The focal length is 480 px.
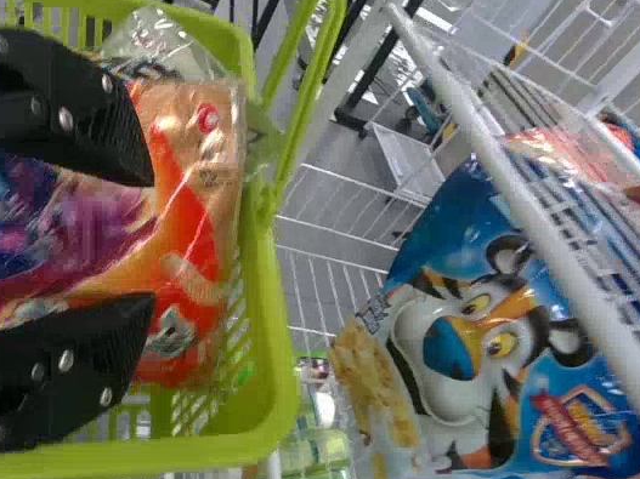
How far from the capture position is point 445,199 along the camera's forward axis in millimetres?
427

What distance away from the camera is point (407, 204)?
92.43 inches

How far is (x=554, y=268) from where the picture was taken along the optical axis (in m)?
0.193

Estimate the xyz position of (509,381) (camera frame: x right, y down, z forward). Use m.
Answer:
(0.135, 0.101, 0.339)

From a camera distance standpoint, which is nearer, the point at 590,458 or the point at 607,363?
the point at 607,363

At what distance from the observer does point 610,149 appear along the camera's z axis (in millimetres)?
449

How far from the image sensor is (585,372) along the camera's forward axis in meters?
0.312

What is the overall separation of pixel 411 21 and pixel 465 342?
0.247 meters

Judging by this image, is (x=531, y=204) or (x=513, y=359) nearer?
(x=531, y=204)

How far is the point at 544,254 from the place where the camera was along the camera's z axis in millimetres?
199

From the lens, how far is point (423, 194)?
2.259 meters

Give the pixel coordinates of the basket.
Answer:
(273, 417)

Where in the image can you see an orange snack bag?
(188,199)

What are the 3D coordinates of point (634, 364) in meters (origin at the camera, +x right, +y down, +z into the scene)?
(0.105, 0.042, 0.159)

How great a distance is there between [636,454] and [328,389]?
454 mm

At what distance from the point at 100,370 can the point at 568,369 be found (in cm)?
29.5

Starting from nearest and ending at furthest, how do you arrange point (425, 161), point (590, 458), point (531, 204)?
1. point (531, 204)
2. point (590, 458)
3. point (425, 161)

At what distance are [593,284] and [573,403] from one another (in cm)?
16.8

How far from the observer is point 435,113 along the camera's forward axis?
2.861m
